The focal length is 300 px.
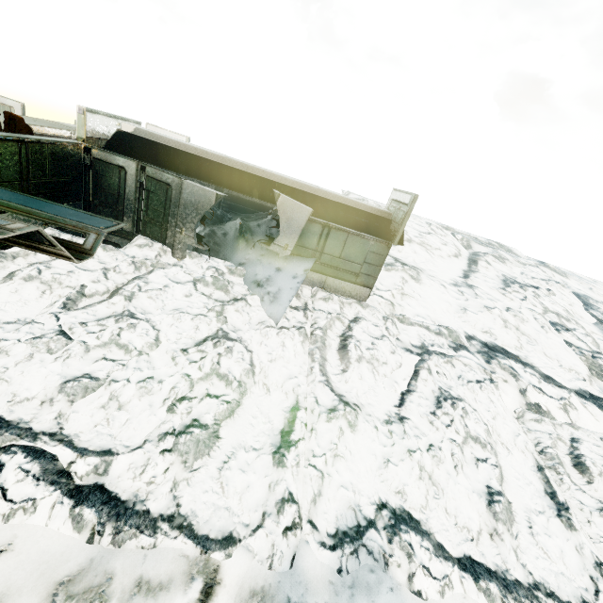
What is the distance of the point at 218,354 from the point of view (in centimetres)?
719

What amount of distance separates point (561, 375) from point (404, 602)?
11410 millimetres

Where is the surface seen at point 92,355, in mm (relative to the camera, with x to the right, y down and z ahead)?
(-4413, 1146, 6375)

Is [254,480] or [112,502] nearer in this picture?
[112,502]

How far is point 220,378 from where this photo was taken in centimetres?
684

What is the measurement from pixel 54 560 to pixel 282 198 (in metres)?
9.44

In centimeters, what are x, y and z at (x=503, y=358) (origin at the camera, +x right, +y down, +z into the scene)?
(744, 210, 1109)

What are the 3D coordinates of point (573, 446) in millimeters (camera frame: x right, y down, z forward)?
(7776, 4137, 8625)

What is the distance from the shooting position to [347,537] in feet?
16.8

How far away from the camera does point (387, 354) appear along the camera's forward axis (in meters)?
9.41

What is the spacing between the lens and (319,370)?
800 centimetres

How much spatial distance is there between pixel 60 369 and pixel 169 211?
611 centimetres

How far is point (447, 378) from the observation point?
9.38m

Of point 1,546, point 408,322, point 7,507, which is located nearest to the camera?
point 1,546

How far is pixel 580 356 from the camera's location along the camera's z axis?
44.1 ft

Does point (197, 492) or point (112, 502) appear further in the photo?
point (197, 492)

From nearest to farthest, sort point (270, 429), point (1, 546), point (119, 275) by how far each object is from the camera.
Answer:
point (1, 546) → point (270, 429) → point (119, 275)

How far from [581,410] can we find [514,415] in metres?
3.25

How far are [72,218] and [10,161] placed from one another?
2.89 metres

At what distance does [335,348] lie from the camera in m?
9.12

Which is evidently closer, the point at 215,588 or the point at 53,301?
the point at 215,588

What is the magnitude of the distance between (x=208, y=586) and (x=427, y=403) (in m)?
6.30

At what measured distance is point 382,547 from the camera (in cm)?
510
